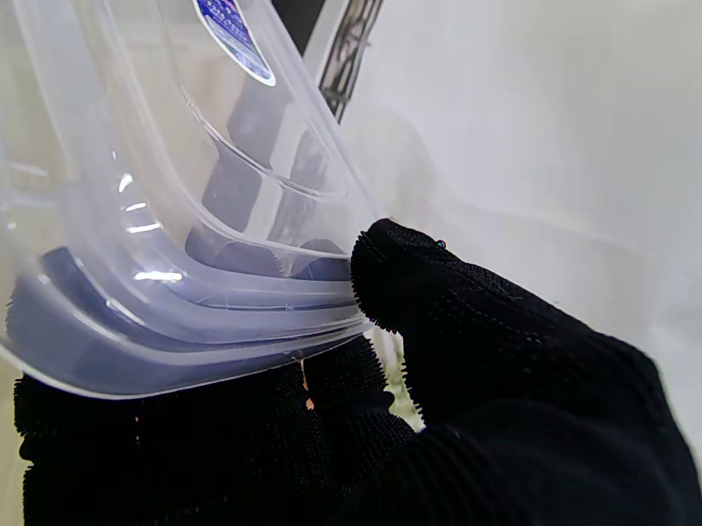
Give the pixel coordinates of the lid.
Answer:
(142, 205)

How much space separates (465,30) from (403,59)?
0.08 meters

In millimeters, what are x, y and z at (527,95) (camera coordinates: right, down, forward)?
(190, -182, 452)

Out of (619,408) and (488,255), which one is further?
(488,255)

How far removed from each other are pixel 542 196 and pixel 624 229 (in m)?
0.08

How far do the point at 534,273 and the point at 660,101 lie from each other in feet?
0.67

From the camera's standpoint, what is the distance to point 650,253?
399 mm

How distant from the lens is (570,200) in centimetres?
41.5

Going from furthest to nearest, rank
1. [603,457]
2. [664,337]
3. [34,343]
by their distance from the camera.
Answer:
[664,337], [34,343], [603,457]

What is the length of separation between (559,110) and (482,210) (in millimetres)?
135

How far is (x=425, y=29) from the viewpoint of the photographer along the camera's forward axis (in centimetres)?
52.0

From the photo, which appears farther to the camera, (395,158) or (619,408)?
(395,158)

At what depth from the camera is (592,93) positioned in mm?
433

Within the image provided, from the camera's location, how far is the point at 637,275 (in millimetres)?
401

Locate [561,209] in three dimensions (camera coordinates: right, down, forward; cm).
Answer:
(20.7, -5.3, 41.6)

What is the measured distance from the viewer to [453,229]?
16.82 inches

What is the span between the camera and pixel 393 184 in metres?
0.45

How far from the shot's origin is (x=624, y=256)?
0.40 metres
